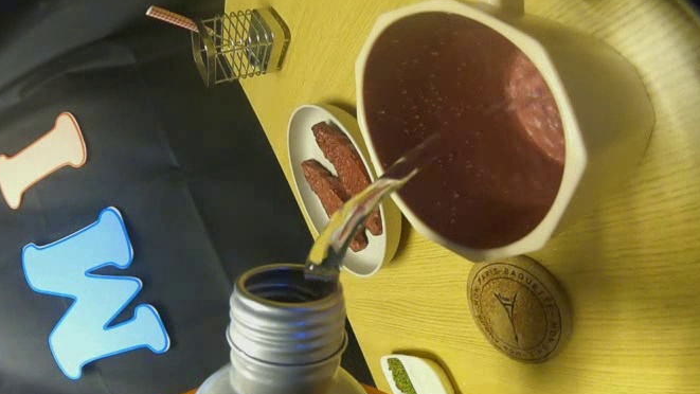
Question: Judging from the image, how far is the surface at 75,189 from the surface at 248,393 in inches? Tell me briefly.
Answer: ~28.3 inches

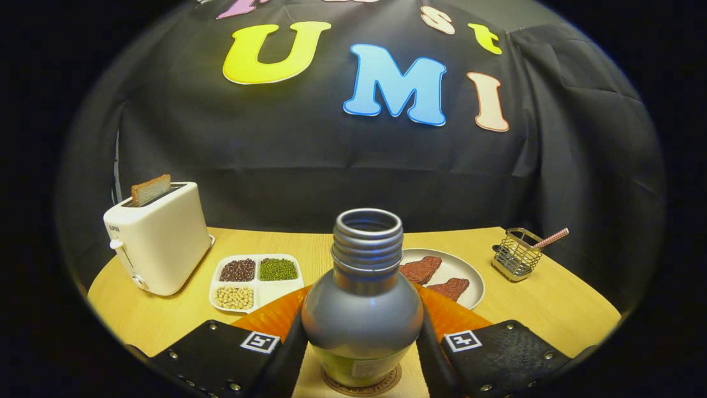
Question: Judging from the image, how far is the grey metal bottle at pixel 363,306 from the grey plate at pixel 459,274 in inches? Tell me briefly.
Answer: ~12.8 inches

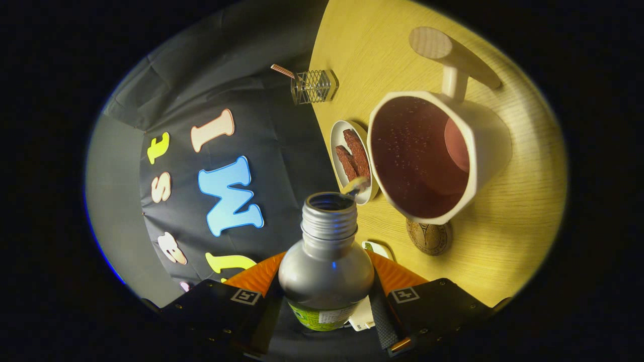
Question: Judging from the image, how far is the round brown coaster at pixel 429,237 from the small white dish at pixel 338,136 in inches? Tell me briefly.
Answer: ~12.5 inches

